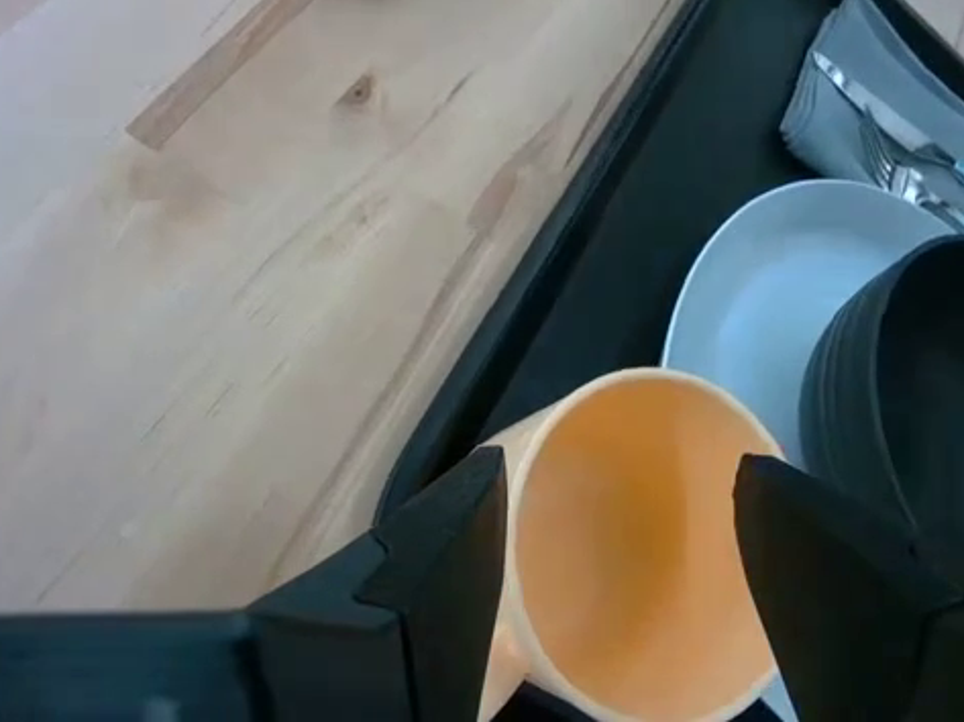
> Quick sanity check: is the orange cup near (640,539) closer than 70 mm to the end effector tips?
nope
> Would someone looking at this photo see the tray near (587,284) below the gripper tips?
nope
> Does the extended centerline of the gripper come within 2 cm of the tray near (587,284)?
yep
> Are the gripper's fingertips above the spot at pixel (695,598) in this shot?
yep
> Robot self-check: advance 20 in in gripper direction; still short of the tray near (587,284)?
nope
